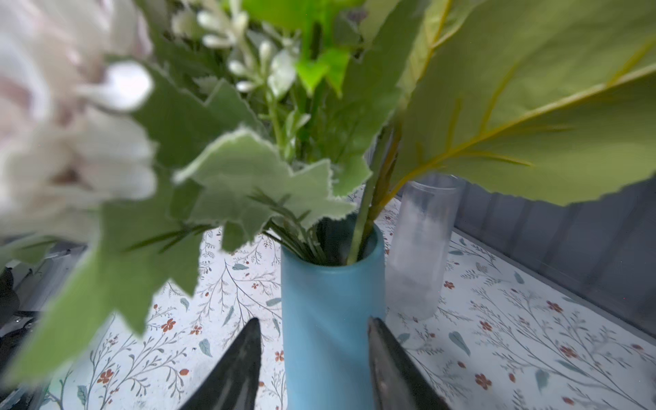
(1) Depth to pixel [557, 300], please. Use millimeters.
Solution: 365
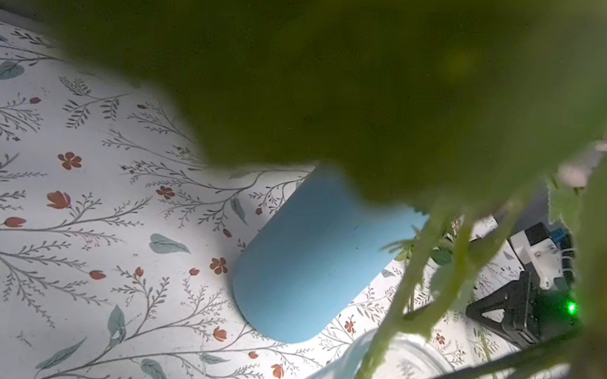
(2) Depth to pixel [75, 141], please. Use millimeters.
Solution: 373
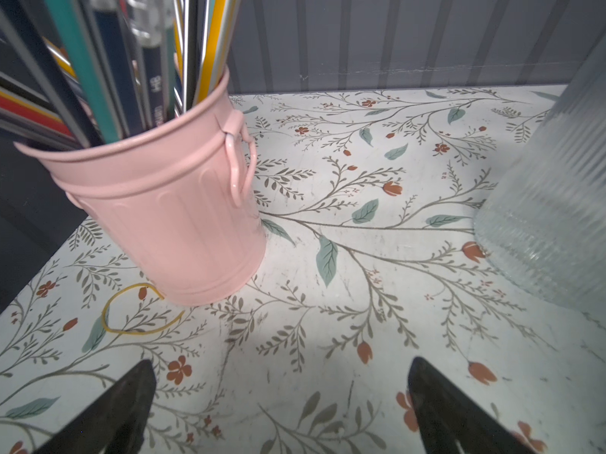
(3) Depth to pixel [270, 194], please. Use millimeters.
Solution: 232
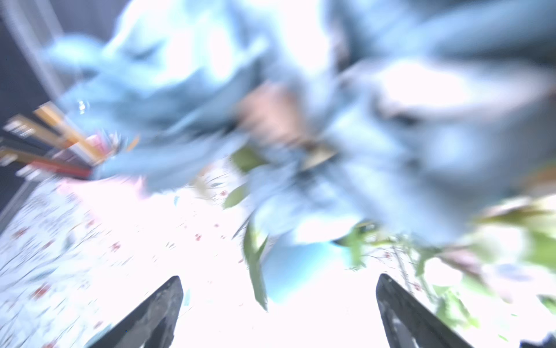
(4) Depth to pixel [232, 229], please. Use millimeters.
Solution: 392
